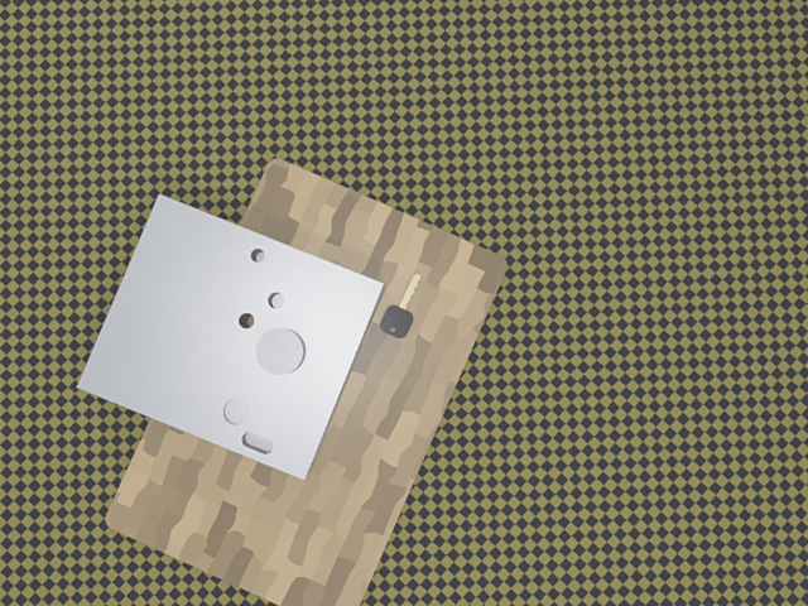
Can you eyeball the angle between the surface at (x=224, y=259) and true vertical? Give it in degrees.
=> 90
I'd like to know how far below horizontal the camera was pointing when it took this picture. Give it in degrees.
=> 87
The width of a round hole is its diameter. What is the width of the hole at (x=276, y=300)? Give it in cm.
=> 1.4
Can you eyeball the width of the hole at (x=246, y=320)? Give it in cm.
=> 1.3
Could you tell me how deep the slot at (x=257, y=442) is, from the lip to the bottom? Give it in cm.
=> 1.4
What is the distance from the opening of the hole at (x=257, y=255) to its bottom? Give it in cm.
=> 2.2
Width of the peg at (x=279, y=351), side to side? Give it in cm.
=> 3.8
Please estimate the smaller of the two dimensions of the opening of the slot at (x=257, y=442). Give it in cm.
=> 1.3
